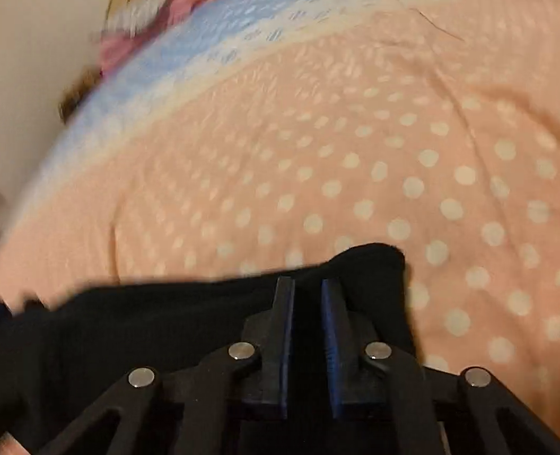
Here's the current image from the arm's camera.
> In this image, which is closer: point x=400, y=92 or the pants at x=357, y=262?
The pants at x=357, y=262
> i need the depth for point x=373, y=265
117 millimeters
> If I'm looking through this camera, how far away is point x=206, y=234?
182 millimeters
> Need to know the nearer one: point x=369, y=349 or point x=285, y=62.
Point x=369, y=349
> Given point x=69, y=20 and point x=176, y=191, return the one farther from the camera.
Point x=69, y=20
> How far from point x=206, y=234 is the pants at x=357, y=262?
95 millimeters
